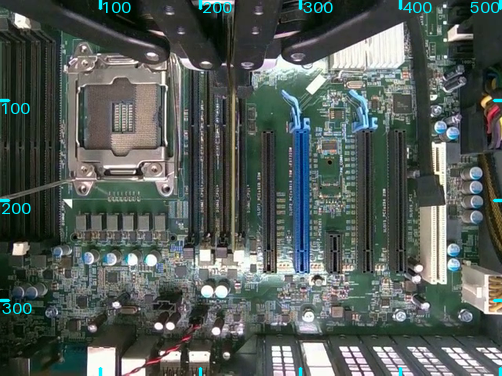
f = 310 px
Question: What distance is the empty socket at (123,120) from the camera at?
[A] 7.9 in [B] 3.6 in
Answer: [A] 7.9 in

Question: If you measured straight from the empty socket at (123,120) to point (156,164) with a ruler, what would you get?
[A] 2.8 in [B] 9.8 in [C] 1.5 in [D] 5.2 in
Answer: [C] 1.5 in

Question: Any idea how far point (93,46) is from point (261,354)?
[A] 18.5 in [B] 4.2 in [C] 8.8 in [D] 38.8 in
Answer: [C] 8.8 in

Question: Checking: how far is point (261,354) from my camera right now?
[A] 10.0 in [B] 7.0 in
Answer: [B] 7.0 in

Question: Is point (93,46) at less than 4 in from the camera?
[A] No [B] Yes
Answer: [A] No

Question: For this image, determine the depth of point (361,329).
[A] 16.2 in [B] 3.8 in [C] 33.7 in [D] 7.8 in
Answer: [D] 7.8 in

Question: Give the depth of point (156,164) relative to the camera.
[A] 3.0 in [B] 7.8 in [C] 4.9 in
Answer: [B] 7.8 in

